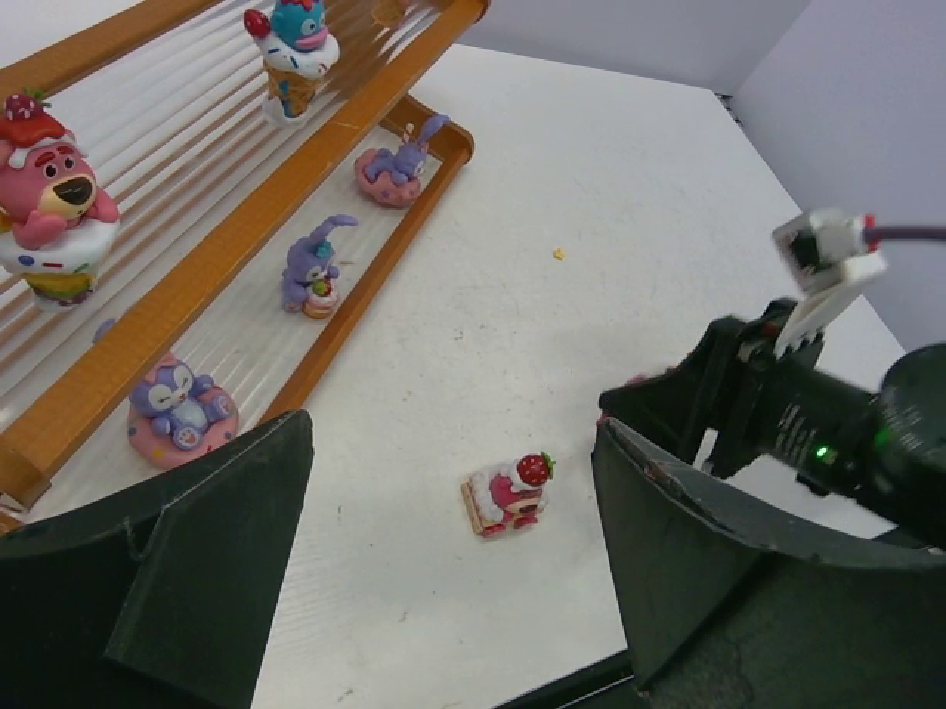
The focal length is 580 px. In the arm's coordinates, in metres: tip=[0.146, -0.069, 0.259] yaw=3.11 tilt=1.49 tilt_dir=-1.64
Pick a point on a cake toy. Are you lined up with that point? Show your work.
Cake toy: at (61, 217)
Where the gripper would land if it went straight down: (308, 610)
Gap right in the image ~ -0.121 m
Gap up in the image ~ 0.070 m
Image right, in the arm's axes = (cos(yaw), sin(yaw)) = (cos(3.11), sin(3.11)) = (-1.000, 0.032)
Image up, in the arm's axes = (-sin(yaw), cos(yaw)) = (-0.032, -1.000)
Move = gap right * image right + gap up * image up = -0.121 * (-1.000, 0.032) + 0.070 * (-0.032, -1.000) = (0.119, -0.074) m
New position = tip + move = (0.146, -0.069) + (0.119, -0.074) = (0.265, -0.143) m
Length of the move = sqrt(0.119**2 + (-0.074)**2) = 0.140 m
Lined up (within 0.02 m)? 0.140 >= 0.02, so no
